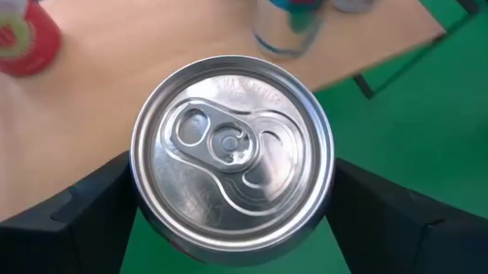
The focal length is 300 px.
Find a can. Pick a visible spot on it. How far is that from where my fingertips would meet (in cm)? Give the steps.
Where the fingertips would meet: at (228, 165), depth ~ 11.0 cm
Can: at (232, 148), depth ~ 8.5 cm
Forward = object depth - fingertip depth = 8.5 - 11.0 = -2.5 cm
Right of the fingertips ~ -0.1 cm
Down from the fingertips ~ -0.9 cm
Total distance = sqrt(forward**2 + right**2 + down**2) = sqrt((-2.5)**2 + (-0.1)**2 + (-0.9)**2) = 2.7 cm
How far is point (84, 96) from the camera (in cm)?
25.5
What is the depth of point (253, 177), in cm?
8.3
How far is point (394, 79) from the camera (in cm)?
39.1
